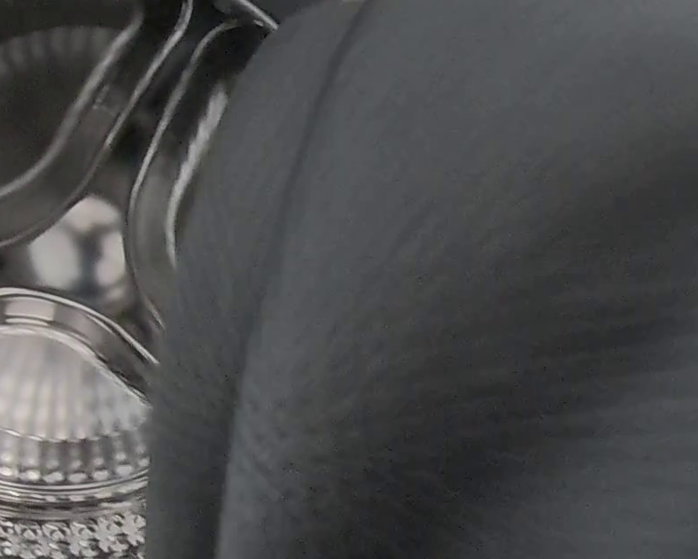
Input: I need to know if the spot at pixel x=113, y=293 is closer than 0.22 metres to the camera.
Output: nope
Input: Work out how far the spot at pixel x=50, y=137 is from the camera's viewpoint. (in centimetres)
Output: 37.2 centimetres
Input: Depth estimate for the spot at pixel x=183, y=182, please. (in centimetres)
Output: 43.2 centimetres
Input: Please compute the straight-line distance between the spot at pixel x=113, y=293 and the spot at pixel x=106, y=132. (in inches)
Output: 5.6 inches
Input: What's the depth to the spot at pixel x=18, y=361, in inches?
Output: 14.9 inches
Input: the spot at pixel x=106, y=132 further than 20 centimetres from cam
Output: yep
